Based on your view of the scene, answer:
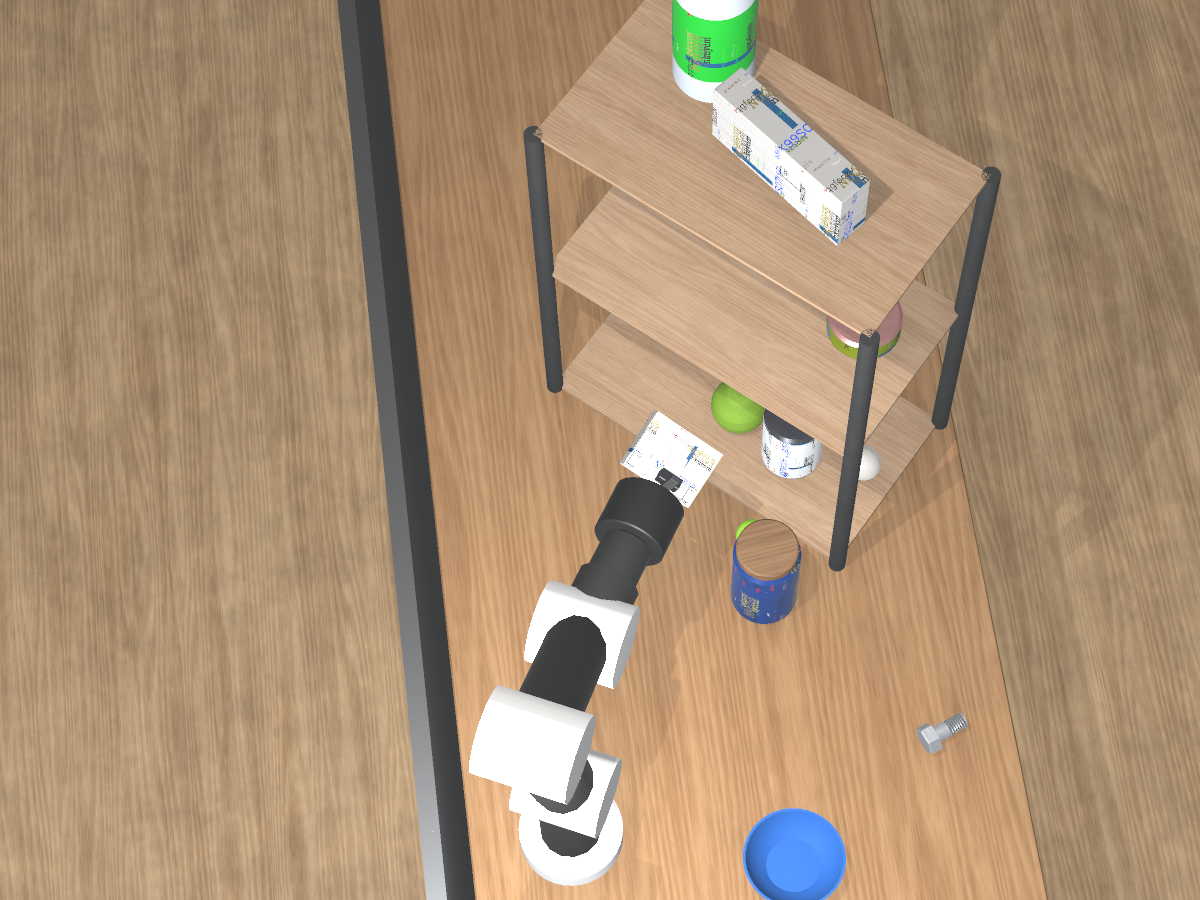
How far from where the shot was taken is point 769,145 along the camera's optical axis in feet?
9.054

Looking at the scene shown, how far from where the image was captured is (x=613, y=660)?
9.391 ft

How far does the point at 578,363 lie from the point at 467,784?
564 mm

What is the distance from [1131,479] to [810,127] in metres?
1.520

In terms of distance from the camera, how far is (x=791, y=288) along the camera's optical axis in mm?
2777

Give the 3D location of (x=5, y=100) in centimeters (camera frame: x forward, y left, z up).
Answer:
(443.5, 97.1, 57.1)

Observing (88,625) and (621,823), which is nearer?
(621,823)

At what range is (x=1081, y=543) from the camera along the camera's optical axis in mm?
4064

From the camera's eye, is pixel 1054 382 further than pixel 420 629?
Yes

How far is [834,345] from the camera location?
3075 mm

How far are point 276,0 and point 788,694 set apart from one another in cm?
181.1

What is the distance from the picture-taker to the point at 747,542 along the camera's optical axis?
124.03 inches

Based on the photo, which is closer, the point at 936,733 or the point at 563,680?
the point at 563,680

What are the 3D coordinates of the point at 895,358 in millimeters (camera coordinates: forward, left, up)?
(3074, -335, 104)

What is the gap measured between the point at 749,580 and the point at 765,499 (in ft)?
0.663

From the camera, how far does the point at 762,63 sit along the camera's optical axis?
2.891 meters

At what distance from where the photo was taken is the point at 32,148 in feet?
14.422
